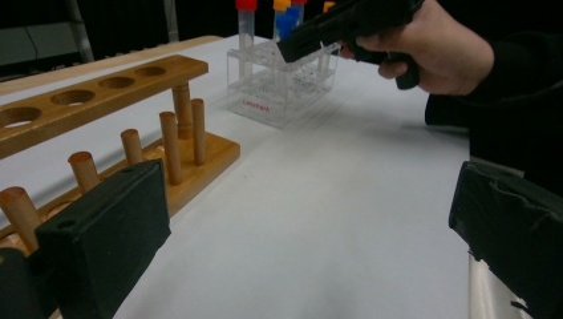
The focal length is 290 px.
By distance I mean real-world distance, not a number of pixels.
<question>Between the spot at pixel [237, 154] and the spot at pixel [348, 33], how far is it? Round it.</question>
<answer>15 cm.</answer>
<question>Between the spot at pixel [203, 87] and the spot at pixel [395, 219], how far is it? Round it.</question>
<answer>31 cm.</answer>
<question>Between the spot at pixel [412, 130] and the spot at pixel [118, 61], how far is it? Round it.</question>
<answer>50 cm.</answer>
<question>Is the spot at pixel [395, 219] at less than 10 cm from the camera? Answer yes or no.</question>
<answer>No.</answer>
